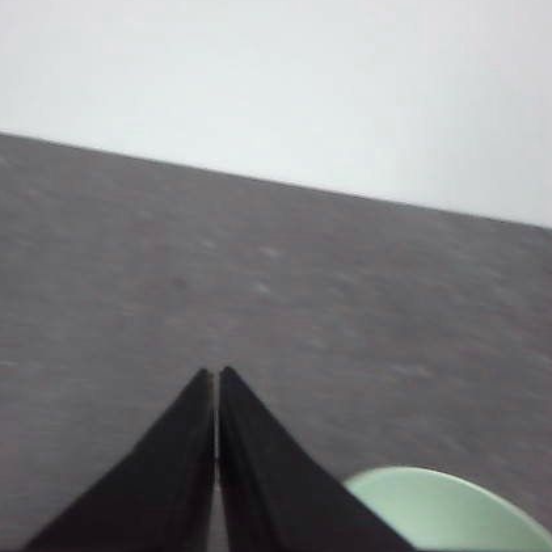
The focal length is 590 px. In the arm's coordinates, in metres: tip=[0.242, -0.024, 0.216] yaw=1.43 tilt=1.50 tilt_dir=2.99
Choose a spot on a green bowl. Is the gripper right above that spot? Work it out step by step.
Green bowl: pixel (441, 512)
Where the gripper would land: below the image
Offset right in the image ≈ 0.149 m
Offset up in the image ≈ 0.127 m
Image right, in the arm's axes = (cos(yaw), sin(yaw)) = (cos(1.43), sin(1.43)) = (0.140, 0.990)
Image up, in the arm's axes = (-sin(yaw), cos(yaw)) = (-0.990, 0.140)
Move = offset right × image right + offset up × image up = 0.149 × (0.140, 0.990) + 0.127 × (-0.990, 0.140) = (-0.105, 0.165) m
New position = tip + move = (0.242, -0.024) + (-0.105, 0.165) = (0.137, 0.141) m
Length of the move = √((-0.105)² + 0.165²) = 0.196 m
Lined up (within 0.02 m)? 0.196 ≥ 0.02, so no
